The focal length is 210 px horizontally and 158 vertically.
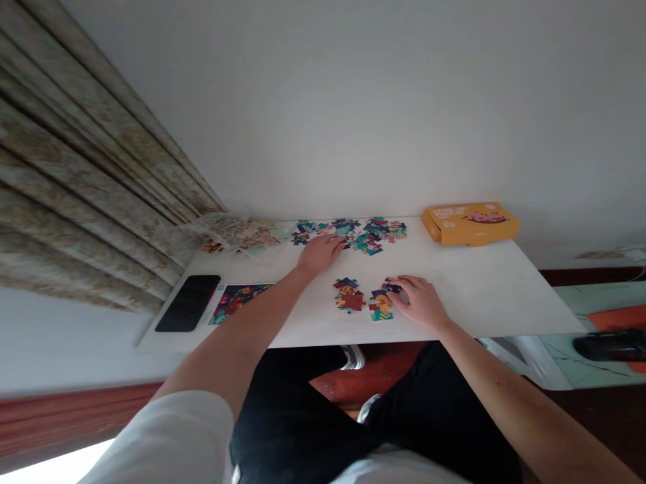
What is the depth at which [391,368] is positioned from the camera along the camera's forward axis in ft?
2.955

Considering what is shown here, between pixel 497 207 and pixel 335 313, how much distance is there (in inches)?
23.70

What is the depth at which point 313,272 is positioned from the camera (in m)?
0.478

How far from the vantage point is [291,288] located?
429 mm

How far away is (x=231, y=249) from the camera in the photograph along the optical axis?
577 mm

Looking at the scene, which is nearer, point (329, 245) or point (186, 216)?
point (329, 245)

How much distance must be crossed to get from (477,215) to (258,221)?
649mm

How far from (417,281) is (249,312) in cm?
32.9

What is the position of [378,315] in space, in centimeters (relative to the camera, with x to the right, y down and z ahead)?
(12.0, 21.0, 43.6)

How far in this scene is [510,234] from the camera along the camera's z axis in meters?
0.510

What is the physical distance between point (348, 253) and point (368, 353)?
0.782 m

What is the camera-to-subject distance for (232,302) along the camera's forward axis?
1.714ft

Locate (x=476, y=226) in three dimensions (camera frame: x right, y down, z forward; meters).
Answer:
(0.415, -0.057, 0.510)

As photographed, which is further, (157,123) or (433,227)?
(433,227)

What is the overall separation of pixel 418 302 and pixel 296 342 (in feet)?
0.869

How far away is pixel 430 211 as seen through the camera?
1.868 ft

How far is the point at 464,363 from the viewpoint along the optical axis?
30.7 cm

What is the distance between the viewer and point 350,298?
46.7 cm

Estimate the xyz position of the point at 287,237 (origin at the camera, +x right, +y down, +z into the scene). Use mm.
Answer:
(-99, -19, 640)

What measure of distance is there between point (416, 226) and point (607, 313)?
804 millimetres
